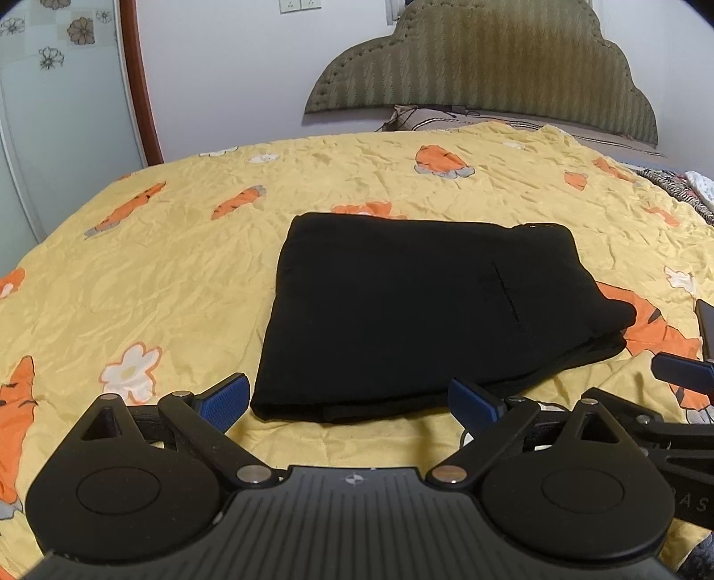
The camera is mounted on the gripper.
Can you tell me which is farther away, the padded olive-green scalloped headboard at <491, 66> or the spot at pixel <342, 167>? padded olive-green scalloped headboard at <491, 66>
What's the z-distance of the spot at pixel <508, 72> from the camera (millimeters)? Just the number. 1134
What is the distance between the camera and the black fabric pants at <427, 312> (millimeters)? Just the number. 219
Work out how far the padded olive-green scalloped headboard at <491, 66> is from the black fabric pants at <427, 312>. I need it in millimeters. Just the number. 1493
Distance from the spot at pixel <319, 487> to the spot at pixel <508, 72> (millimeters)? Just the number. 1678
